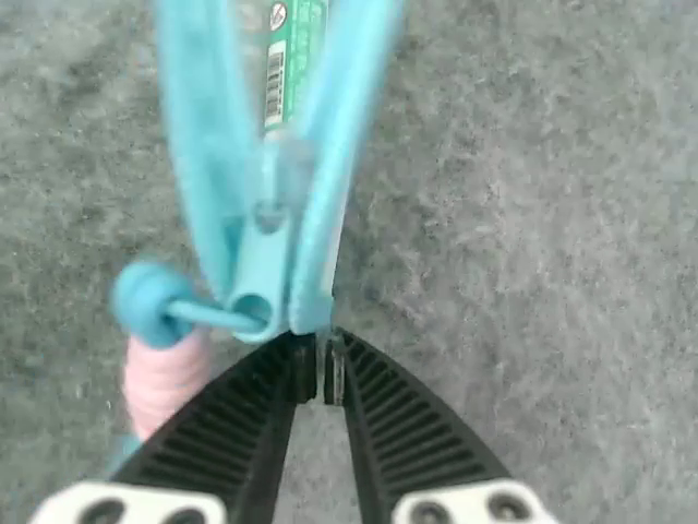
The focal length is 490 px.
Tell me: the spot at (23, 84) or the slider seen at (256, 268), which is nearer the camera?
the slider seen at (256, 268)

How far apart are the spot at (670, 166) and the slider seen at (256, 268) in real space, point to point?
0.229 metres

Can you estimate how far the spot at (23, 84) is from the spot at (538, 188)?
0.208 metres

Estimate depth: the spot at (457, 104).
0.218 metres

